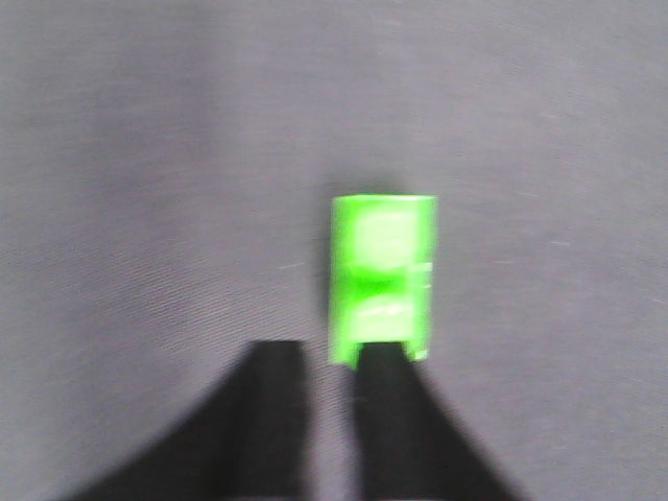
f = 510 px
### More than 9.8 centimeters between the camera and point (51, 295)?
Yes.

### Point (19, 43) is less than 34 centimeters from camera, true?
Yes.

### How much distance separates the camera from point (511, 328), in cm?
21.6

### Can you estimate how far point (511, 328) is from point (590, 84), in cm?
10.4

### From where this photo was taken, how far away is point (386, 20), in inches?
8.2

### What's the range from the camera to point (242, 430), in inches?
3.1

